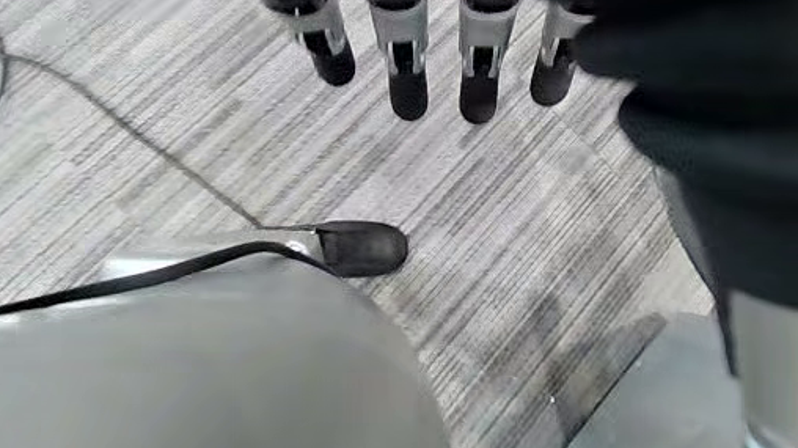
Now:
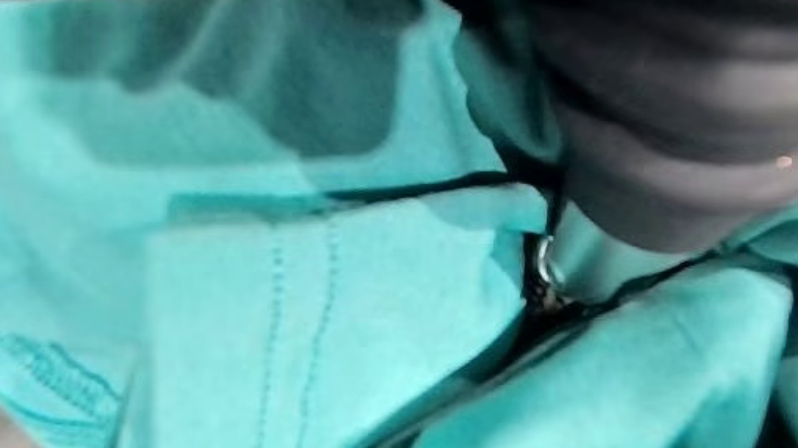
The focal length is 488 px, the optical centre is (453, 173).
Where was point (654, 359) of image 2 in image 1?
out of view
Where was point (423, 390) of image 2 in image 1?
out of view
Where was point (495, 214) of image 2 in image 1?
out of view
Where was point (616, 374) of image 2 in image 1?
out of view
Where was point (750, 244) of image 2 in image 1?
out of view
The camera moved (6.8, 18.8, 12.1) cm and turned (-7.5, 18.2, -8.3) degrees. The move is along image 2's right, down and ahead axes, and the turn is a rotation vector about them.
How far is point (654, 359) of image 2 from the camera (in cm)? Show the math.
Match in image 1: out of view, so can't triangulate
Depth by eye ≈ 7.8 cm
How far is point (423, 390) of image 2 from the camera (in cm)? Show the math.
Match in image 1: out of view, so can't triangulate
Depth by eye ≈ 7.9 cm
